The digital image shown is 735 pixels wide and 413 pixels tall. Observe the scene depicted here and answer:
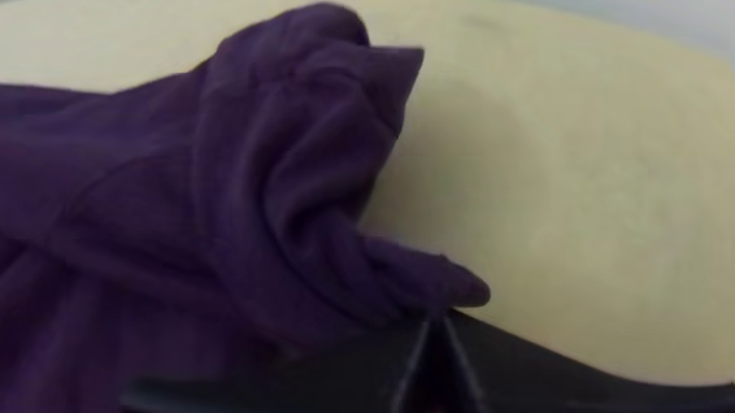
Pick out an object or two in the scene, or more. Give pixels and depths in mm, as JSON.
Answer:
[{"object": "t-shirt", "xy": [143, 192], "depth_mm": 152}]

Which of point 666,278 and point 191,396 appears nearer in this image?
point 191,396

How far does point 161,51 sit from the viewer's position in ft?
0.883

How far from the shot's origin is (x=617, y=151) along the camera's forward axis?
21.6 centimetres

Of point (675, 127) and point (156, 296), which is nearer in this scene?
point (156, 296)

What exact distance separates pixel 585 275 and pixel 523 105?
10.6 cm

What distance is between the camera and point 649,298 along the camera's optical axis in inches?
6.61

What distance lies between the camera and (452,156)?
21.4 cm

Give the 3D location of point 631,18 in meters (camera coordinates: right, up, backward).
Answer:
(0.272, 0.202, -0.381)

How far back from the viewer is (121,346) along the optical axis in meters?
0.151

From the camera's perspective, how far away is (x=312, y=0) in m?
0.296

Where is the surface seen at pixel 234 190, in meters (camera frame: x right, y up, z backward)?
(-0.040, 0.005, -0.130)

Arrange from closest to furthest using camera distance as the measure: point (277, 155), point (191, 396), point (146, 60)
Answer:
point (191, 396) → point (277, 155) → point (146, 60)

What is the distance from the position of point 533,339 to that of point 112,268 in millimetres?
170

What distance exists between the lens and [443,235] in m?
0.190

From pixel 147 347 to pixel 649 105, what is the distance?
0.995 feet

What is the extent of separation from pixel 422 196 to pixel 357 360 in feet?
0.462

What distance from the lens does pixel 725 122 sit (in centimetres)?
23.4
